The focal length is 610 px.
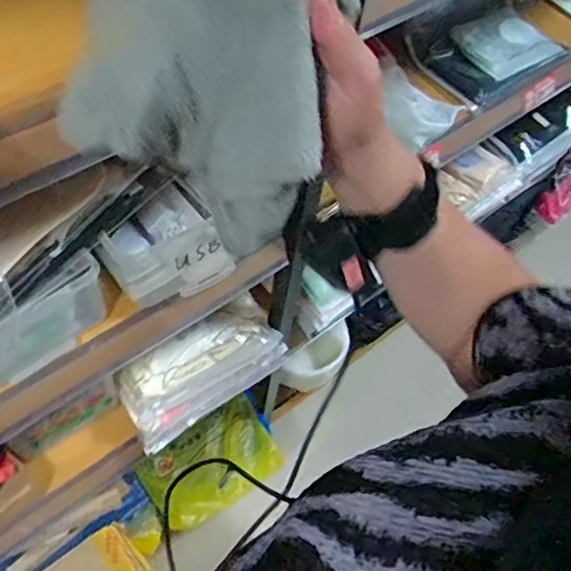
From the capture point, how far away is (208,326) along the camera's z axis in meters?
0.941

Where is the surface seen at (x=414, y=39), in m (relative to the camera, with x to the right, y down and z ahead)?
(0.217, -0.414, 1.024)

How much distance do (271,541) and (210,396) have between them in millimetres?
669

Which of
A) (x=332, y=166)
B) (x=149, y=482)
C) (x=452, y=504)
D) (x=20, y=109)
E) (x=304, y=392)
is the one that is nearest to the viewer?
(x=452, y=504)

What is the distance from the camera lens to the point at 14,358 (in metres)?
0.619

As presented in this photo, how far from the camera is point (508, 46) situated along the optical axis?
0.997 metres

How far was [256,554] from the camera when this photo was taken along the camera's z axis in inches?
13.81

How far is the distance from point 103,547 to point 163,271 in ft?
1.790

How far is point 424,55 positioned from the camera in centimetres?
104.5

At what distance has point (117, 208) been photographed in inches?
25.24

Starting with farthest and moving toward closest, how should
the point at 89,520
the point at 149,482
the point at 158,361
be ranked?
the point at 149,482 > the point at 89,520 > the point at 158,361

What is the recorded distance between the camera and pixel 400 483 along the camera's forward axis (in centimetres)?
29.6

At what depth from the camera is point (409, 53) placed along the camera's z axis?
1030mm

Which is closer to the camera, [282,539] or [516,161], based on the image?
[282,539]

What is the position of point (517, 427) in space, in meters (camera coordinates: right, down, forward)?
(0.107, 0.066, 0.280)

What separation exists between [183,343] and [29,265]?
1.260 feet

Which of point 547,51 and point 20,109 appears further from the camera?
point 547,51

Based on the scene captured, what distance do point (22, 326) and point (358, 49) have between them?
0.455 m

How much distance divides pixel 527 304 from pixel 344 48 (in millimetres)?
196

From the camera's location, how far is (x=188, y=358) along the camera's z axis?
944 mm

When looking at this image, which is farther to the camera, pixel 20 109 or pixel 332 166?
pixel 20 109

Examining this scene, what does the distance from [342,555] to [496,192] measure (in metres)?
1.097

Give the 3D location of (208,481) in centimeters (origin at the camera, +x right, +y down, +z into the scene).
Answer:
(-16.2, 41.4, 128.3)
